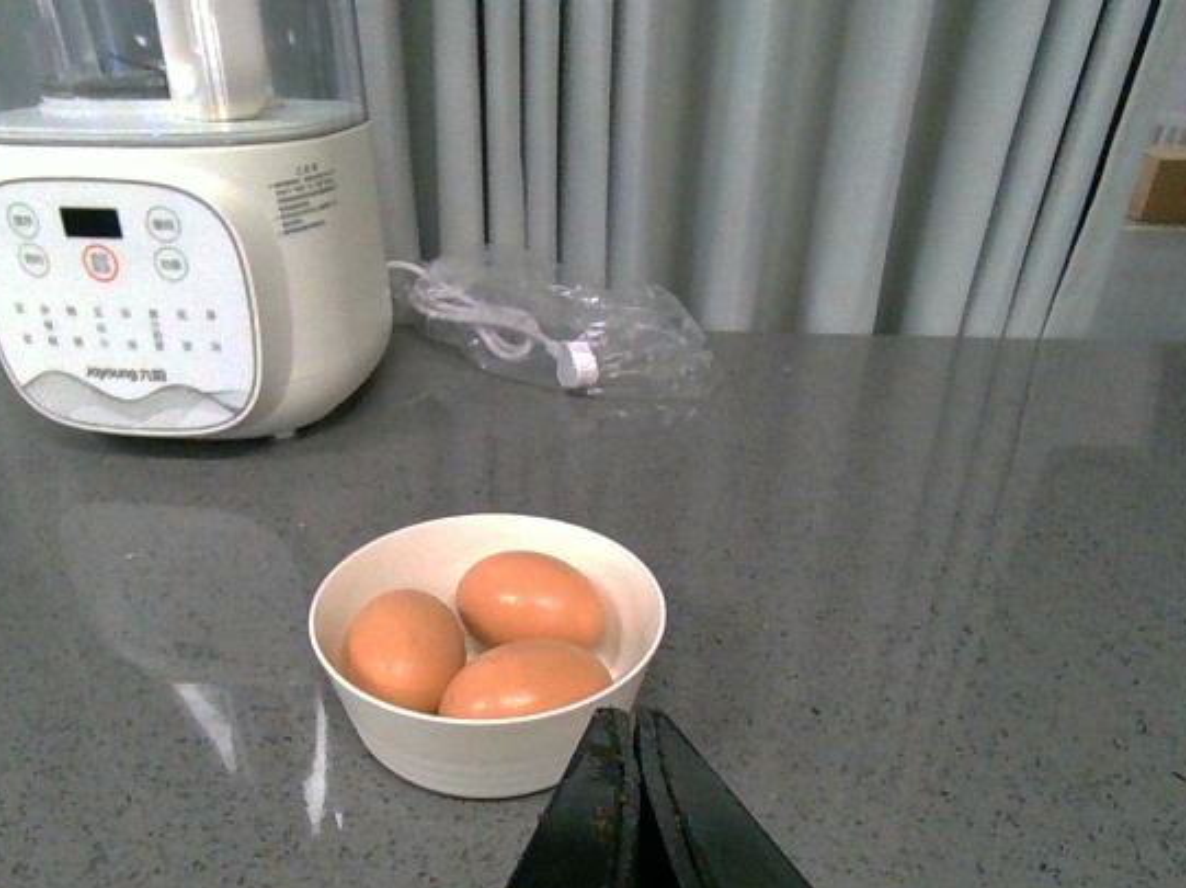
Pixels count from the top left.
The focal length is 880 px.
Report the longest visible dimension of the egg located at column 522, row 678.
It comes to about 51 mm.
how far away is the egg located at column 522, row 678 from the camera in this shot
Approximately 267 mm.
